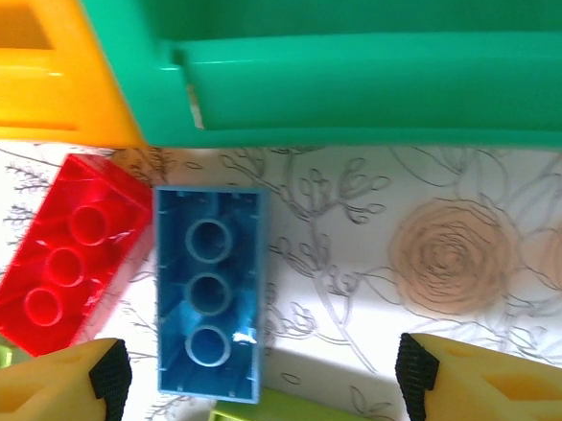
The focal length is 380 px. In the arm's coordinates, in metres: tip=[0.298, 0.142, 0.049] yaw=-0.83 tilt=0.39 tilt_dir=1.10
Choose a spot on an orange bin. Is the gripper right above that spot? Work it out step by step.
Orange bin: pixel (26, 67)
Going straight down, the gripper lands at: (277, 305)
Offset right in the picture ≈ -0.051 m
Offset up in the picture ≈ 0.070 m
Picture right, in the arm's axes = (cos(yaw), sin(yaw)) = (cos(-0.83), sin(-0.83)) = (0.675, -0.738)
Picture up, in the arm's axes = (-sin(yaw), cos(yaw)) = (0.738, 0.675)
Move = offset right × picture right + offset up × picture up = -0.051 × (0.675, -0.738) + 0.070 × (0.738, 0.675) = (0.017, 0.085) m
New position = tip + move = (0.298, 0.142) + (0.017, 0.085) = (0.315, 0.227) m
Distance to move = √(0.017² + 0.085²) = 0.087 m
Lined up (within 0.02 m)? 0.087 ≥ 0.02, so no
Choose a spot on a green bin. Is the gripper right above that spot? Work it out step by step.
Green bin: pixel (352, 67)
Going straight down, the gripper lands at: (277, 305)
Offset right in the picture ≈ 0.022 m
Offset up in the picture ≈ 0.067 m
Picture right, in the arm's axes = (cos(yaw), sin(yaw)) = (cos(-0.83), sin(-0.83)) = (0.675, -0.738)
Picture up, in the arm's axes = (-sin(yaw), cos(yaw)) = (0.738, 0.675)
Move = offset right × picture right + offset up × picture up = 0.022 × (0.675, -0.738) + 0.067 × (0.738, 0.675) = (0.064, 0.029) m
New position = tip + move = (0.298, 0.142) + (0.064, 0.029) = (0.362, 0.171) m
Distance to move = √(0.064² + 0.029²) = 0.070 m
Lined up (within 0.02 m)? 0.070 ≥ 0.02, so no
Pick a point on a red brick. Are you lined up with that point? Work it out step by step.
Red brick: pixel (64, 259)
Going straight down, the gripper lands at: (277, 305)
Offset right in the picture ≈ -0.067 m
Offset up in the picture ≈ 0.019 m
Picture right, in the arm's axes = (cos(yaw), sin(yaw)) = (cos(-0.83), sin(-0.83)) = (0.675, -0.738)
Picture up, in the arm's axes = (-sin(yaw), cos(yaw)) = (0.738, 0.675)
Move = offset right × picture right + offset up × picture up = -0.067 × (0.675, -0.738) + 0.019 × (0.738, 0.675) = (-0.031, 0.062) m
New position = tip + move = (0.298, 0.142) + (-0.031, 0.062) = (0.267, 0.204) m
Distance to move = √((-0.031)² + 0.062²) = 0.069 m
Lined up (within 0.02 m)? 0.069 ≥ 0.02, so no
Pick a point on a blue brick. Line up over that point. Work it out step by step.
Blue brick: pixel (208, 292)
Going straight down, the gripper lands at: (277, 305)
Offset right in the picture ≈ -0.019 m
Offset up in the picture ≈ 0.009 m
Picture right, in the arm's axes = (cos(yaw), sin(yaw)) = (cos(-0.83), sin(-0.83)) = (0.675, -0.738)
Picture up, in the arm's axes = (-sin(yaw), cos(yaw)) = (0.738, 0.675)
Move = offset right × picture right + offset up × picture up = -0.019 × (0.675, -0.738) + 0.009 × (0.738, 0.675) = (-0.006, 0.020) m
New position = tip + move = (0.298, 0.142) + (-0.006, 0.020) = (0.292, 0.162) m
Distance to move = √((-0.006)² + 0.020²) = 0.021 m
Lined up before the move (within 0.02 m)? 0.021 ≥ 0.02, so no
